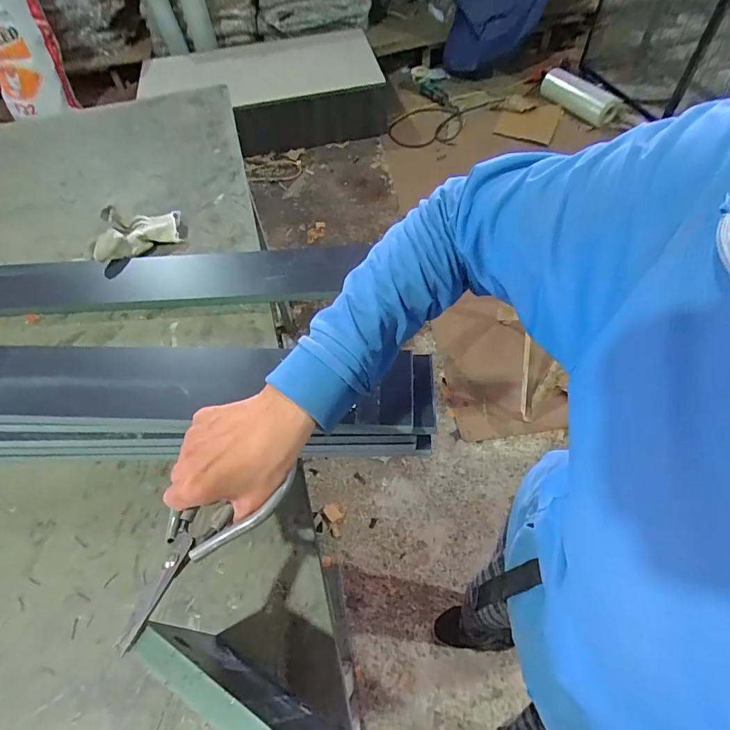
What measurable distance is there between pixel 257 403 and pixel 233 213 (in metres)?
0.532

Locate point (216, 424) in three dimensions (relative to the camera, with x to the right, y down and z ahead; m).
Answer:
(-0.112, 0.045, 0.322)

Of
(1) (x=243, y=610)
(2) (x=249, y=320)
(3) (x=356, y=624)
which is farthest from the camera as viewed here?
(3) (x=356, y=624)

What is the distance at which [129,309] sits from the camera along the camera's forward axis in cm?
62.6

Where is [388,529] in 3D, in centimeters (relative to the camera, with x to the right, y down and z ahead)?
(7.2, 49.3, 128.1)

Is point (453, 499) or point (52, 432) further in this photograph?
point (453, 499)

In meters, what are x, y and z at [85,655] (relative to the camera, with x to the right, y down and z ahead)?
(-0.257, 0.267, 0.393)

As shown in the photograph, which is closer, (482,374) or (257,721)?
(257,721)

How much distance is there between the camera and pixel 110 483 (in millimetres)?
484

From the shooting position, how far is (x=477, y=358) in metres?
1.635

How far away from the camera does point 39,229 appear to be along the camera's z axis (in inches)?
28.14

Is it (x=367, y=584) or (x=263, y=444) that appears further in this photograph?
(x=367, y=584)

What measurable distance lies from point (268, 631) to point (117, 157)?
89.6 cm

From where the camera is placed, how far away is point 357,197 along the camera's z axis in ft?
7.269

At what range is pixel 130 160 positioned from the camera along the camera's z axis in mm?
849

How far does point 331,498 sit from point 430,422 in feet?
3.248

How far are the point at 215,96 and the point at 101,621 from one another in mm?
989

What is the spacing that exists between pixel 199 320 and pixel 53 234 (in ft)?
1.087

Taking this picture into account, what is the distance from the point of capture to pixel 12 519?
1.541 ft

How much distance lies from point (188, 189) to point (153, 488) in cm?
57.9

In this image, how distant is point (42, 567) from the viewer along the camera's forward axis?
1.449 feet

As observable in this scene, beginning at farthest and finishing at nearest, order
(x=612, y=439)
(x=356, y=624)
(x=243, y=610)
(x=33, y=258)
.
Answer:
(x=356, y=624) > (x=33, y=258) > (x=243, y=610) > (x=612, y=439)

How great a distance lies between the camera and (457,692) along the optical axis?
1066mm
